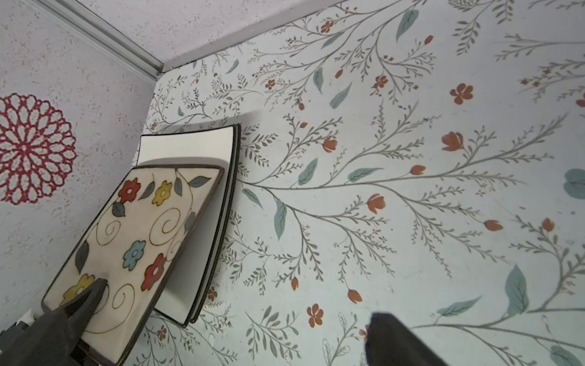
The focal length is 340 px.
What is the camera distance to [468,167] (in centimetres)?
29.2

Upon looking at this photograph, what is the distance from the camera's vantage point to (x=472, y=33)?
31.9cm

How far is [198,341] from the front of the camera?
1.246 feet

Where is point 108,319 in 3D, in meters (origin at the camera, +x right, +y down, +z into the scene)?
(-0.190, 0.132, 0.337)

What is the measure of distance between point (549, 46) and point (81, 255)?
1.707ft

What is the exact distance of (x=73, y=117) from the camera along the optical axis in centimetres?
54.3

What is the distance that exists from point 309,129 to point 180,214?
0.563 ft

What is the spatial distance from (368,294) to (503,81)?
0.187 m

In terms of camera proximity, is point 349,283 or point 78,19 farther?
point 78,19

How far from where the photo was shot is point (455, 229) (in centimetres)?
28.5

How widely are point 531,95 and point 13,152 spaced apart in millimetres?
640

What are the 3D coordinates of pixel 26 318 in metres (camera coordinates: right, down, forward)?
(-0.284, 0.137, 0.331)

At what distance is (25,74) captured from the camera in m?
0.474

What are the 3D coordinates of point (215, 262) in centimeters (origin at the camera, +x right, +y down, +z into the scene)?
(-8.6, 8.0, 37.3)

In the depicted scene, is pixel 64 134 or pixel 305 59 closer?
pixel 305 59

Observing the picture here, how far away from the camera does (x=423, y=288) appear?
11.25 inches

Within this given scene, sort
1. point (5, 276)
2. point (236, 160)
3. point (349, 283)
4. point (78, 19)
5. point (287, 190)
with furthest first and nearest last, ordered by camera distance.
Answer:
point (78, 19) > point (5, 276) > point (236, 160) > point (287, 190) > point (349, 283)

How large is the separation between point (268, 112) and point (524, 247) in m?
0.267

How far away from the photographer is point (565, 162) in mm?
264

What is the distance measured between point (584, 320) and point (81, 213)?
0.624 m

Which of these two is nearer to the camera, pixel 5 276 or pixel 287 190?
pixel 287 190

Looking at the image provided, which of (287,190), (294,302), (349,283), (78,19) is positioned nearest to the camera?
(349,283)

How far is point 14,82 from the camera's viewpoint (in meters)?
0.462
